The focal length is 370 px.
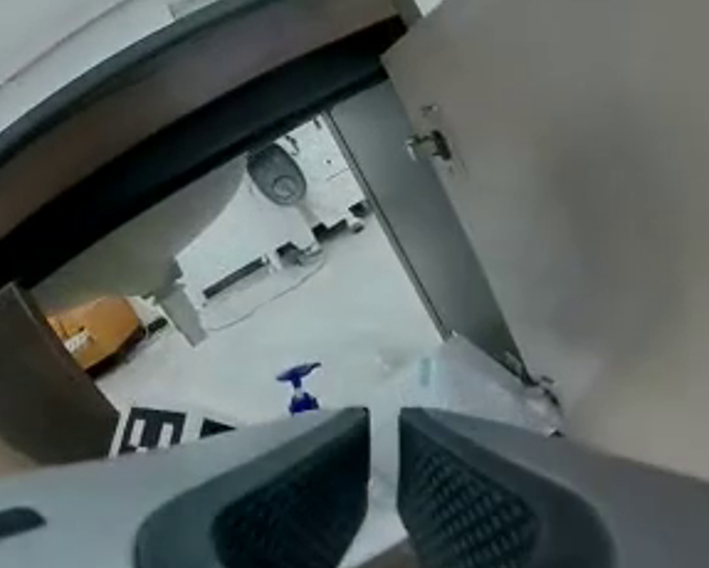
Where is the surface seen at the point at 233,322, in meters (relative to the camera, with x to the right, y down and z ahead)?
(-0.777, 0.256, 2.378)

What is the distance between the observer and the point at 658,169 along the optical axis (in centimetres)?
12.2

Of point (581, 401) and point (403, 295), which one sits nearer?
point (581, 401)

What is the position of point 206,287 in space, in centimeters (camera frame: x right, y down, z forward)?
(-136.7, 5.6, 336.4)

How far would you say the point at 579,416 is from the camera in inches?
13.04

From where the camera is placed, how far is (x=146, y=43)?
0.209 m

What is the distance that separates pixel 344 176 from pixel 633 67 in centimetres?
288.5

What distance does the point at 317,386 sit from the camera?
1275 millimetres

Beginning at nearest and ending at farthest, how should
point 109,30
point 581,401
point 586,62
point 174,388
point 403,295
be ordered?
point 586,62, point 581,401, point 403,295, point 174,388, point 109,30

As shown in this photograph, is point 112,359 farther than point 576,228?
Yes

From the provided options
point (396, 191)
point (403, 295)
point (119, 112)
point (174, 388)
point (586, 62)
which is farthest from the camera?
point (174, 388)

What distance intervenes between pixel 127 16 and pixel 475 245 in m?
3.874

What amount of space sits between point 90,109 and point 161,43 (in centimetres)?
6.9

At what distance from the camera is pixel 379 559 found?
404 mm

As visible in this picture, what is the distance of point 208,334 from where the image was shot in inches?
94.33

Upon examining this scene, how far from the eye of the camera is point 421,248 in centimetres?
59.8

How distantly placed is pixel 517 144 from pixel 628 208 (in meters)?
0.075

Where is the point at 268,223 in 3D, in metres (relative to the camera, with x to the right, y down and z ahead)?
(-0.667, -0.454, 2.802)

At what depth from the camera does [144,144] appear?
237mm

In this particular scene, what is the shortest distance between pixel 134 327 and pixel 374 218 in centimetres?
229.0

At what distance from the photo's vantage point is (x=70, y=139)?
8.64 inches

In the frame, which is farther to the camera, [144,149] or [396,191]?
[396,191]

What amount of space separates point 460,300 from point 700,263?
1.449 feet
